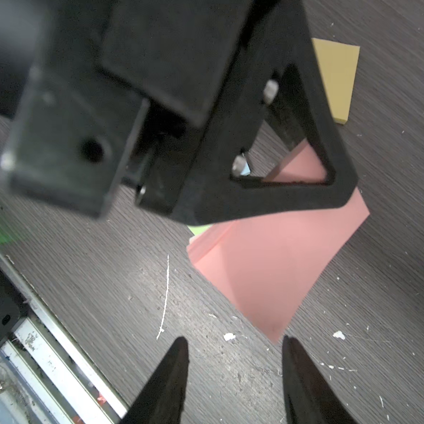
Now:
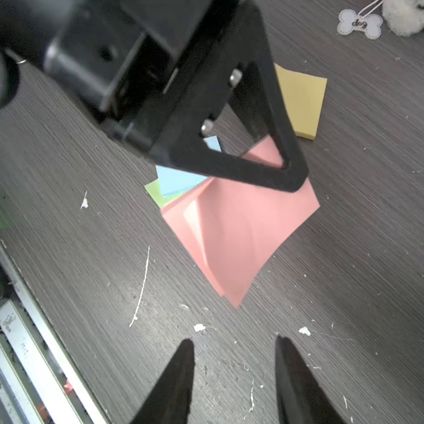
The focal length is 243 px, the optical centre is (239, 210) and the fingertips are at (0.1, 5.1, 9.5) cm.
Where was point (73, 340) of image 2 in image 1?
[100, 355]
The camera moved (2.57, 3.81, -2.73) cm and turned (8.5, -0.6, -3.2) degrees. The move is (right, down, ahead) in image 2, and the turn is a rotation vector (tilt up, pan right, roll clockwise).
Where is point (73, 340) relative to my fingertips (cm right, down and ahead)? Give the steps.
Match in image 1: (100, 355)
Lens distortion: small
With the camera's turn undone = (100, 355) rotated by (-8.5, 0.6, 3.2) degrees = (79, 399)
Parallax in y = 399 - 340 = 59 px
Pixels from centre = 399 - 210 = 189 px
Depth = (focal length * move down - pixels from centre * move ahead) / parallax = (243 * 3.81 - 189 * (-2.73)) / 59 = (925.83 - (-515.97)) / 59 = 1441.8 / 59 = 24.4 cm
Right of the camera ~ -16.7 cm
Down from the camera ~ 12.2 cm
Offset = (right, down, depth) - fingertips = (-16.7, 12.2, 24.4) - (0.1, 5.1, 9.5) = (-16.8, 7.1, 14.9) cm
Would the fingertips close on that exact spot? no
